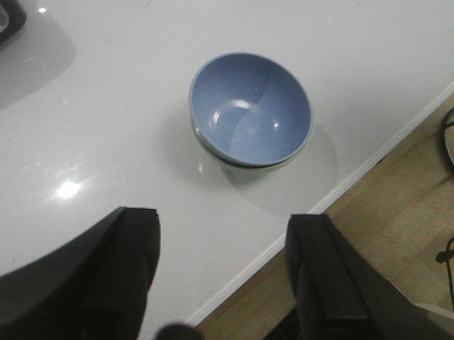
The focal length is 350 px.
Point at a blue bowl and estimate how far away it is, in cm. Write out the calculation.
Location: (251, 116)
Edges: (191, 110), (310, 110)
Size in pixels = 310 - 191 = 119 px
Real size ≈ 13.0 cm
Depth = focal length · real size / size in pixels = 350 · 13.0 / 119 = 38.2 cm
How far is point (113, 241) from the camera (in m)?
0.096
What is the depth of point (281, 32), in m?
0.509
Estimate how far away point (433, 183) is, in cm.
124.7
